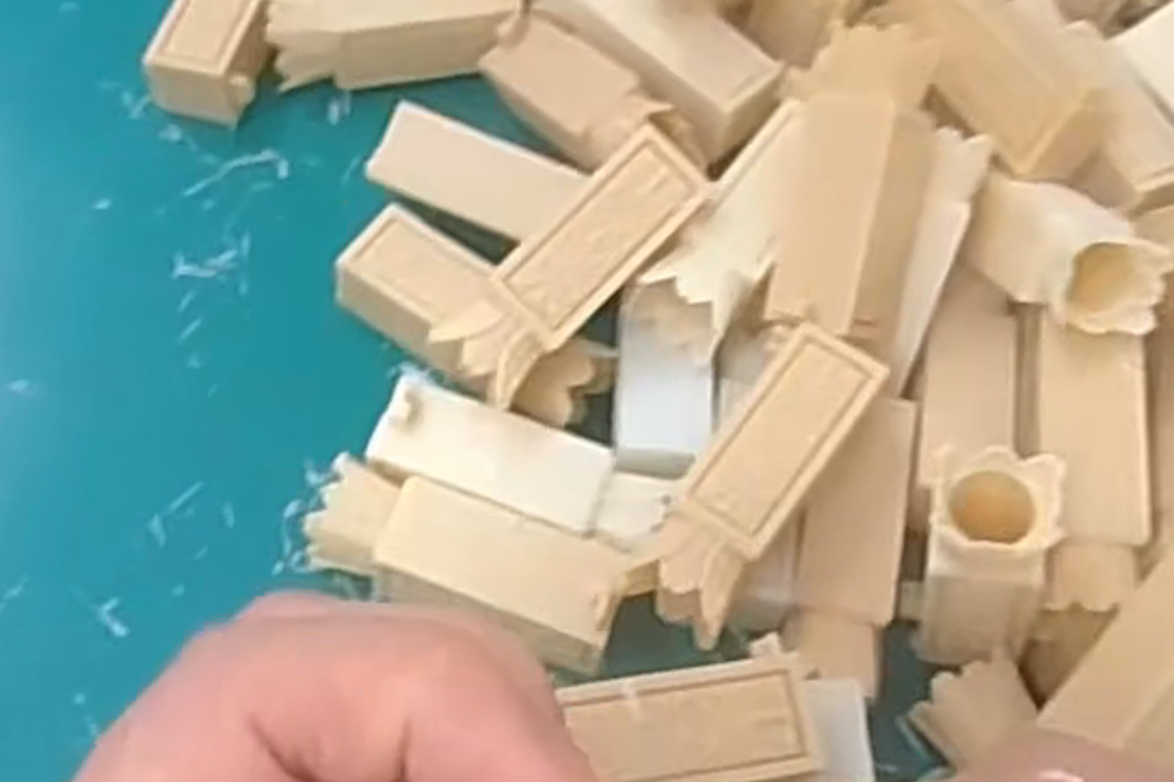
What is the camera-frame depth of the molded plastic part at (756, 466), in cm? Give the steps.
Edge pixels: (843, 340), (667, 619)
Real size across the line of sight ≈ 6.3 cm
Apparent size = sqrt((843 - 667)^2 + (619 - 340)^2) = 330 px
Focal length ≈ 1370 px
Distance = focal length * real size / apparent size = 1370 * 6.3 / 330 = 26.2 cm
